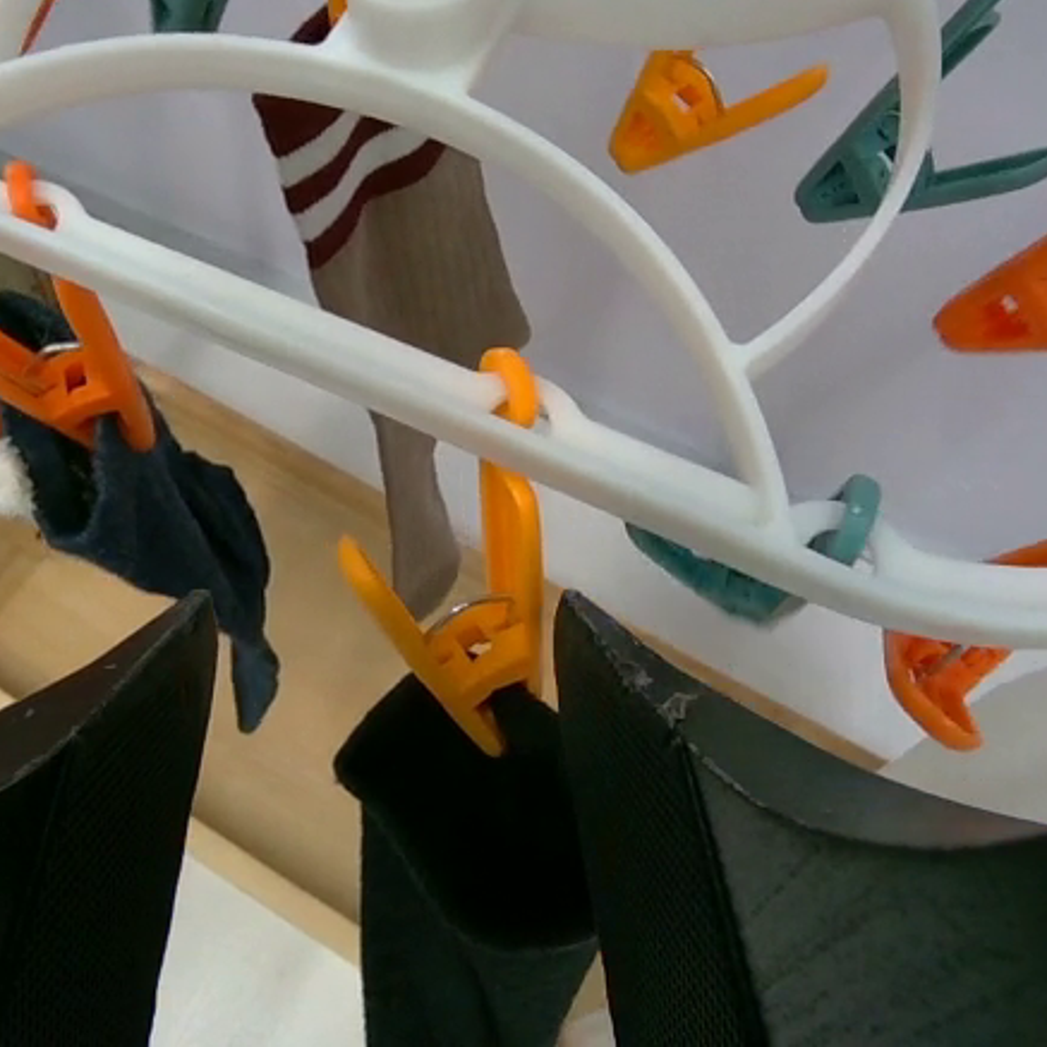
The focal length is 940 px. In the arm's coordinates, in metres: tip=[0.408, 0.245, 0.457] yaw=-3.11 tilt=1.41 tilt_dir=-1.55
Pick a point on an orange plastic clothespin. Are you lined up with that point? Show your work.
Orange plastic clothespin: at (482, 650)
Going straight down, the gripper lands at: (362, 915)
Gap right in the picture ≈ 0.017 m
Gap up in the picture ≈ -0.002 m
Picture right, in the arm's axes = (cos(yaw), sin(yaw)) = (cos(-3.11), sin(-3.11)) = (-1.000, -0.032)
Picture up, in the arm's axes = (-sin(yaw), cos(yaw)) = (0.032, -1.000)
Move = gap right × picture right + gap up × picture up = 0.017 × (-1.000, -0.032) + (-0.002) × (0.032, -1.000) = (-0.017, 0.001) m
Target = tip + move = (0.408, 0.245) + (-0.017, 0.001) = (0.391, 0.246) m
Distance to move = √((-0.017)² + 0.001²) = 0.017 m
Lined up (within 0.02 m)? 0.017 < 0.02, so yes
